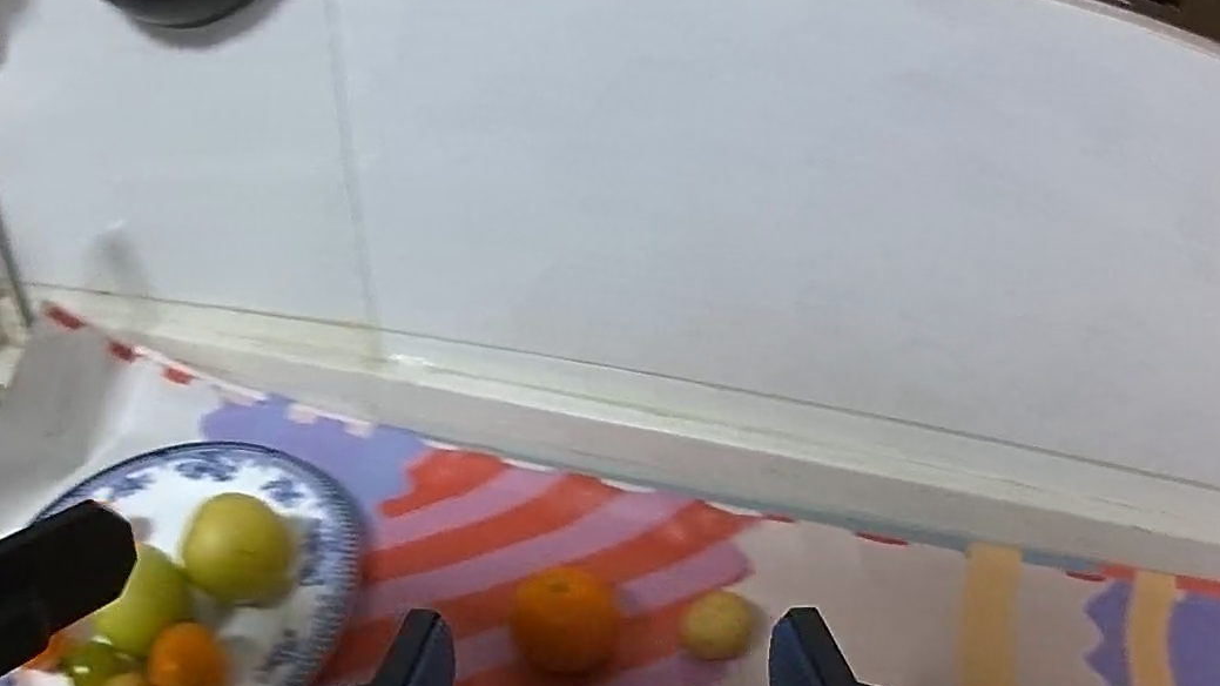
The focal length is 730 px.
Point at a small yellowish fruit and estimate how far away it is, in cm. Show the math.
Position in the image: (716, 623)
Endpoints: (702, 660), (735, 594)
Apparent size = sqrt((735 - 702)**2 + (660 - 594)**2) = 74 px
Real size ~ 2.8 cm
Depth = focal length * real size / apparent size = 730 * 2.8 / 74 = 27.6 cm
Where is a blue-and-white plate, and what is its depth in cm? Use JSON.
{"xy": [332, 562], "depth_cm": 30.1}
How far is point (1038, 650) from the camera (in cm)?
26.4
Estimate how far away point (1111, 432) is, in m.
0.26
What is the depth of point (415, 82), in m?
0.28
